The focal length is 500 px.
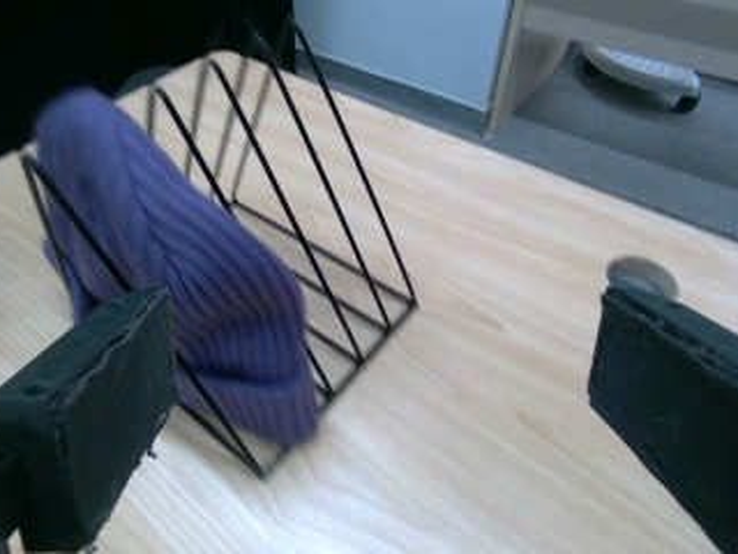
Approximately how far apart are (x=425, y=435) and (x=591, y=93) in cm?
171.3

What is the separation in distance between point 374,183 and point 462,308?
0.154 m

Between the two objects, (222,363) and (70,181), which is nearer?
(70,181)

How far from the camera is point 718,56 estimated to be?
1128 mm

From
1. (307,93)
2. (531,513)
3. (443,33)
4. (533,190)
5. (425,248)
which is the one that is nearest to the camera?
(531,513)

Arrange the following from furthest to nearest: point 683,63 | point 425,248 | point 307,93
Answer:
point 683,63, point 307,93, point 425,248

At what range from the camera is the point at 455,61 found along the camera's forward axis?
4.790 ft

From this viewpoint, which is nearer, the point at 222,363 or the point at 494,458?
the point at 222,363

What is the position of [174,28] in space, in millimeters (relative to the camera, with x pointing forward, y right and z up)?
(1570, -627, 798)

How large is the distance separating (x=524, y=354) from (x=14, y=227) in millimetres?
427

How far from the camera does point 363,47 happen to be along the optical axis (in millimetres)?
1612

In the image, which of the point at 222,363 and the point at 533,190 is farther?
the point at 533,190

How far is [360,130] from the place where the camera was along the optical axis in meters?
0.514

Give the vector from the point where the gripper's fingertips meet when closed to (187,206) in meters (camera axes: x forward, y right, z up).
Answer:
(0.084, -0.075, 0.035)

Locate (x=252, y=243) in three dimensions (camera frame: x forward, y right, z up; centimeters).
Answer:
(20.7, -4.9, 1.4)

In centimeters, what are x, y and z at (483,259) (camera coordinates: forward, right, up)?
(39.6, 8.8, 1.3)

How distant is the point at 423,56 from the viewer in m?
1.510

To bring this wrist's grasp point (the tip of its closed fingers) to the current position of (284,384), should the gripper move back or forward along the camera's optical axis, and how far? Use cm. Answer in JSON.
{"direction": "forward", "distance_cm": 13.7}

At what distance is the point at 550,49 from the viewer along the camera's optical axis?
163.7cm

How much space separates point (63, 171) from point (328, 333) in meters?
0.189

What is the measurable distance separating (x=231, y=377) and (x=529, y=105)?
1.639 metres

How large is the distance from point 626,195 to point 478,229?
1.125 metres

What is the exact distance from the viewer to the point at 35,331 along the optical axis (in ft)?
1.126

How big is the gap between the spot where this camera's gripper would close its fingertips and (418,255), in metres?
0.289

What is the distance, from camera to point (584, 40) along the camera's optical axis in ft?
4.122

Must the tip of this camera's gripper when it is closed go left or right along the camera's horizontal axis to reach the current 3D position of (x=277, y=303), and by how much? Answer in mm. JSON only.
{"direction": "left", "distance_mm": 44}

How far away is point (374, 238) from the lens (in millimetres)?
408
